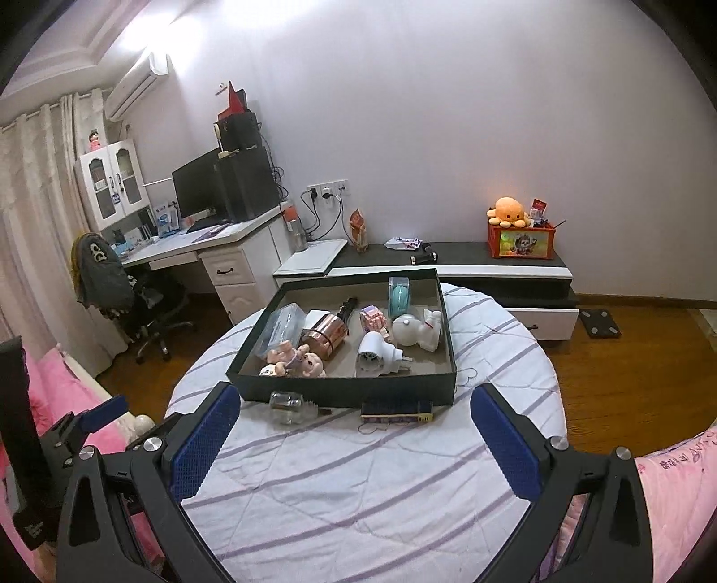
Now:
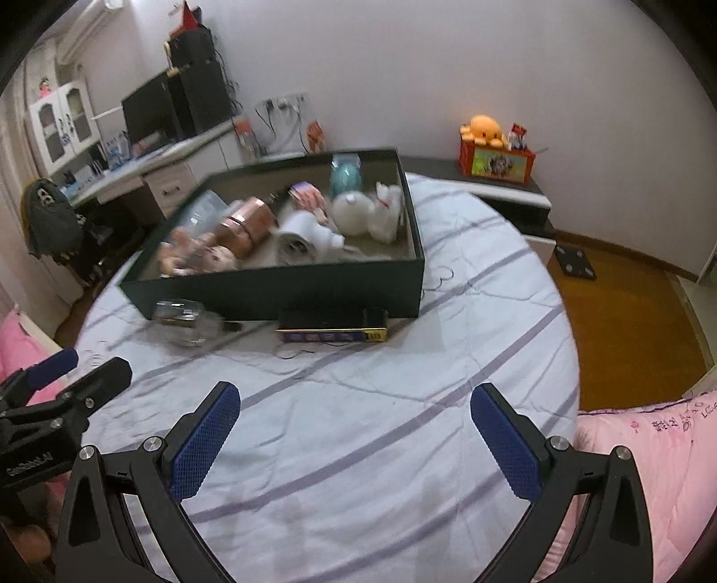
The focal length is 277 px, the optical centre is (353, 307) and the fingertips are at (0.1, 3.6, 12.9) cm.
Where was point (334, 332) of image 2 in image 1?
[399, 417]
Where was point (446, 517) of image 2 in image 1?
[468, 524]
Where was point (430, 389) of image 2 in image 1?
[459, 449]
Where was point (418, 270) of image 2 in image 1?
[452, 376]
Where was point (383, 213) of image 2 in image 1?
[429, 332]
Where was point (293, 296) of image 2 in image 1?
[370, 393]
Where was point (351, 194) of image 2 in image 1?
[406, 318]
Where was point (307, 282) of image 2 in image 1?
[382, 387]
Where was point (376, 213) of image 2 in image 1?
[424, 331]
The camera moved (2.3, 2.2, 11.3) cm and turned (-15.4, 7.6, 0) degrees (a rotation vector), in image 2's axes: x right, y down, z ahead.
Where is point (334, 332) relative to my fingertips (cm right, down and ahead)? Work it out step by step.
Same point in image 1: (399, 417)
Lens distortion: too large to triangulate
Estimated depth ≈ 19.3 cm
Right of the camera = (x − centre x) × depth / focal length = (334 − 353) × 19.3 / 277 = -1.3 cm
Down from the camera = (y − centre y) × depth / focal length = (332 − 307) × 19.3 / 277 = 1.7 cm
Offset = (right, down, depth) − fingertips = (-1.3, 1.7, 19.3) − (0.1, 3.6, 12.9) = (-1.4, -1.9, 6.4) cm
Between the fingers? no
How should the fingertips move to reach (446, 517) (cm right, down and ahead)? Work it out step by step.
Same point in image 1: (468, 524)
Lens distortion: too large to triangulate
Estimated depth ≈ 11.2 cm
Right of the camera ≈ 5.1 cm
Down from the camera ≈ 11.4 cm
Offset = (right, down, depth) − fingertips = (5.1, 11.4, 11.2) − (0.1, 3.6, 12.9) = (5.0, 7.8, -1.7) cm
Between the fingers? no
